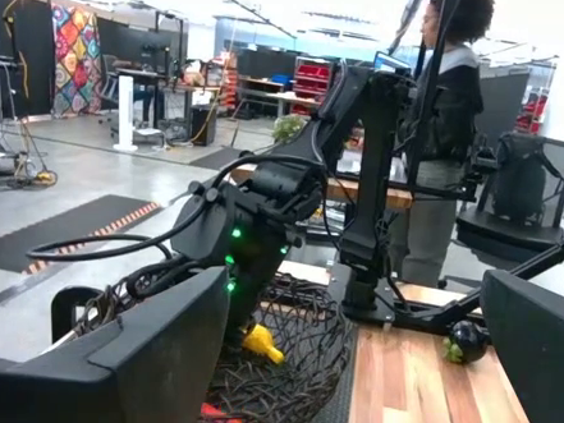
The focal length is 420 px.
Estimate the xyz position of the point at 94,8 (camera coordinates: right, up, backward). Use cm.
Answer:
(-237.6, 259.4, -555.3)

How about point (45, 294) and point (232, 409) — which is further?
point (45, 294)

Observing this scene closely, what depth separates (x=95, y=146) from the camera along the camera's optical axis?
5324mm

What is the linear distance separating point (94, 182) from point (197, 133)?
78.75 inches

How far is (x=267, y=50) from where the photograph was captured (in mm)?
5454

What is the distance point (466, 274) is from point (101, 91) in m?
5.22

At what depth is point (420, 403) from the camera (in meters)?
0.53

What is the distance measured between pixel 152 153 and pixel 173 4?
1931 millimetres

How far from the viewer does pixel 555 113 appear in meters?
4.40

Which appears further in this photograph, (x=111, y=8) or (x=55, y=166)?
(x=111, y=8)

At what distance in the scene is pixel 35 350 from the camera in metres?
1.83

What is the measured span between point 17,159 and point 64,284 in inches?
84.42

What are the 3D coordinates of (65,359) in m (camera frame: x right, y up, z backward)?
(-0.031, -0.022, -0.064)

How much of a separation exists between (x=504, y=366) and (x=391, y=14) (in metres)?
5.57

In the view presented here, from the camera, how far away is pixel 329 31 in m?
5.17

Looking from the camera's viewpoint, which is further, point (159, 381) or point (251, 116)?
point (251, 116)

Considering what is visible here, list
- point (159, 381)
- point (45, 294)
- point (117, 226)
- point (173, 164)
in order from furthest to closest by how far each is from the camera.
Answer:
point (173, 164) → point (117, 226) → point (45, 294) → point (159, 381)

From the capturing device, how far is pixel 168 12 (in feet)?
17.82

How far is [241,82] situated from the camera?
5.63 meters

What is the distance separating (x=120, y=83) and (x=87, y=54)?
87.7cm

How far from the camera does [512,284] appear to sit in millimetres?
88

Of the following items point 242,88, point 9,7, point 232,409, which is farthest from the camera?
point 242,88

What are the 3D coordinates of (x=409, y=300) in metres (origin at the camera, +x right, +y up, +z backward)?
(0.244, -0.170, -0.765)
